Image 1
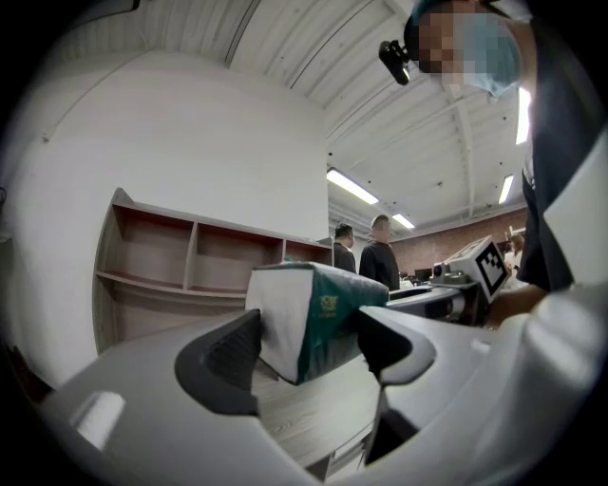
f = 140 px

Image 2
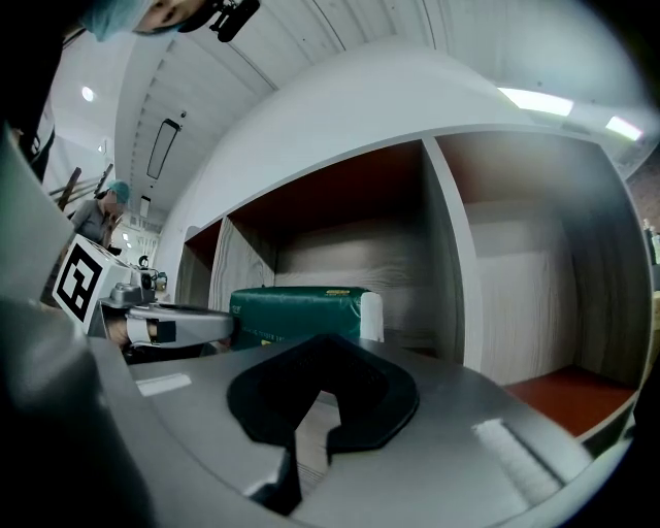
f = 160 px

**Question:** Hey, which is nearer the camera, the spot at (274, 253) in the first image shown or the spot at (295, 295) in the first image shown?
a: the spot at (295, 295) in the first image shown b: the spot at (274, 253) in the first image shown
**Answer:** a

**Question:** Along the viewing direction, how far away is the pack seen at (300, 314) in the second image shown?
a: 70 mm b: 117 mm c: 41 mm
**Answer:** b

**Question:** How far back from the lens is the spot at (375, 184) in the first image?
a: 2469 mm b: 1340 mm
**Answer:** a

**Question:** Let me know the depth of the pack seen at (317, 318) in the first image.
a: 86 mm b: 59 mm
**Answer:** a

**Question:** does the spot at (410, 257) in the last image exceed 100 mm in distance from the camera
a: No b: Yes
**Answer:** b

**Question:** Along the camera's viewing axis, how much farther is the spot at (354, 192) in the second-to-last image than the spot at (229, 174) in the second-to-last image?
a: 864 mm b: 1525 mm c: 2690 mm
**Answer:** b

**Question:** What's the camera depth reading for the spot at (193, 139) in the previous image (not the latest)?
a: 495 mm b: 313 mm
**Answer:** a

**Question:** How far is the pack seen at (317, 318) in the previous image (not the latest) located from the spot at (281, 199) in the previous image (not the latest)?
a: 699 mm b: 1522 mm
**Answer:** a

